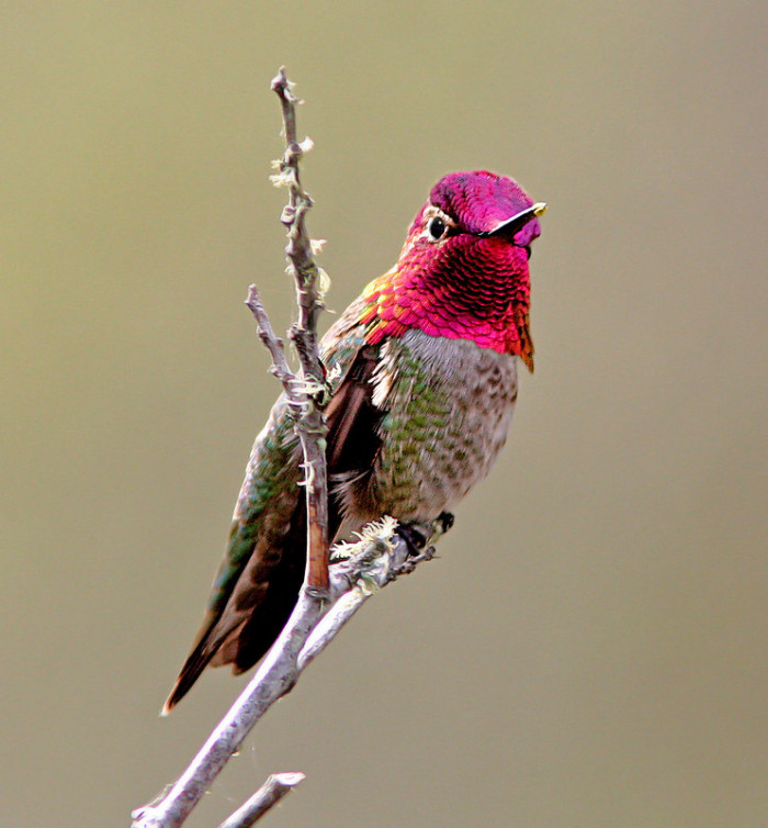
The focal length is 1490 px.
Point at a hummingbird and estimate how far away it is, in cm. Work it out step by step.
Pixel: (387, 407)
Edges: (168, 711), (528, 197)
Size in pixels = sqrt((528 - 168)^2 + (711 - 197)^2) = 628 px
Physical size: about 9.5 cm
Distance = focal length * physical size / size in pixels = 1490 * 9.5 / 628 = 22.5 cm
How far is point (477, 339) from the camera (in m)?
0.226
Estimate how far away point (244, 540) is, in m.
0.237
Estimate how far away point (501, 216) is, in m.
0.218
